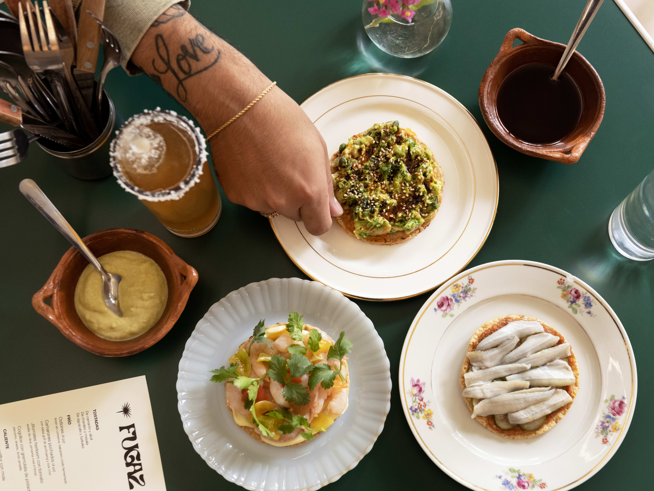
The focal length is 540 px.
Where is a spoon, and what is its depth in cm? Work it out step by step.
Pixel: (74, 240)
Edges: (23, 179), (122, 316)
Size in pixels = √((122 − 23)² + (316 − 179)²) = 169 px
Actual size ≈ 15.6 cm
Depth = focal length × actual size / size in pixels = 540 × 15.6 / 169 = 49.8 cm
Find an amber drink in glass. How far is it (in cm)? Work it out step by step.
Pixel: (167, 170)
Edges: (132, 116), (207, 232)
Size in pixels = √((207 − 132)² + (232 − 116)²) = 138 px
Actual size ≈ 11.1 cm
Depth = focal length × actual size / size in pixels = 540 × 11.1 / 138 = 43.4 cm
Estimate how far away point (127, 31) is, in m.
0.476
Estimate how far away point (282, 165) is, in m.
0.495
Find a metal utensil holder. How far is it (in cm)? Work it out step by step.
Pixel: (90, 153)
Edges: (65, 171), (120, 116)
Size in pixels = √((120 − 65)² + (171 − 116)²) = 78 px
Actual size ≈ 7.5 cm
Depth = focal length × actual size / size in pixels = 540 × 7.5 / 78 = 51.9 cm
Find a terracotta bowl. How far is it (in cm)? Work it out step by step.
Pixel: (100, 248)
Edges: (37, 311), (194, 269)
Size in pixels = √((194 − 37)² + (311 − 269)²) = 163 px
Actual size ≈ 15.4 cm
Depth = focal length × actual size / size in pixels = 540 × 15.4 / 163 = 51.0 cm
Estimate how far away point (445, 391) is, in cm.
55.4
